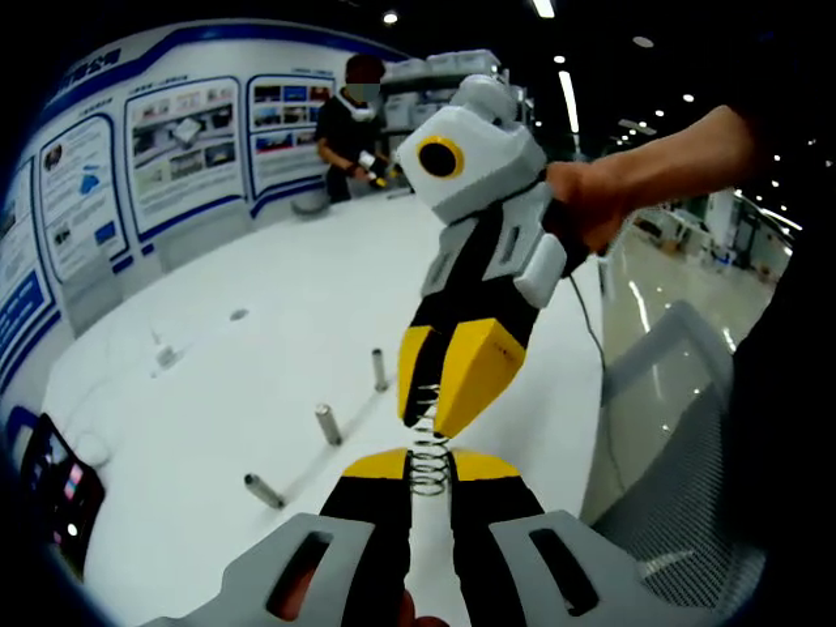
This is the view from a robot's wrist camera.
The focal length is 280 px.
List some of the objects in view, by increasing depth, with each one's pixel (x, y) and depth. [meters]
1. silver metal cylinder: [259, 487], 0.162 m
2. silver metal cylinder: [325, 418], 0.230 m
3. silver metal cylinder: [378, 362], 0.292 m
4. white plastic box: [399, 107], 2.128 m

